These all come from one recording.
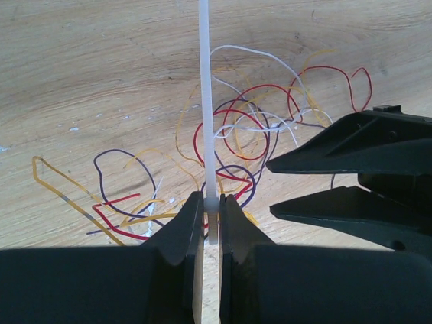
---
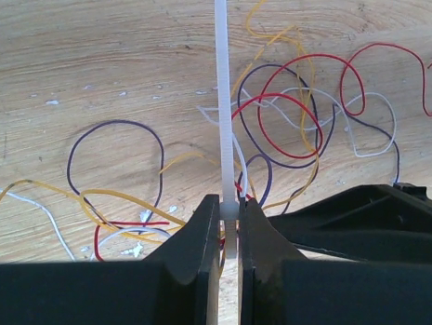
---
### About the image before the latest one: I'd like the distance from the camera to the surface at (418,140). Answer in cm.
Around 16.2 cm.

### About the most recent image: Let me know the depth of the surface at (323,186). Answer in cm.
35.4 cm from the camera.

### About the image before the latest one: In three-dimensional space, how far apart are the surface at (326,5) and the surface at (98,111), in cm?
Around 34.4 cm, point to point.

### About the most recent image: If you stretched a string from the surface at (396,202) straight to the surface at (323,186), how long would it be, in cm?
About 16.5 cm, straight-line.

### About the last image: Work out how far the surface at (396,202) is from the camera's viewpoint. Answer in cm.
Approximately 18.9 cm.

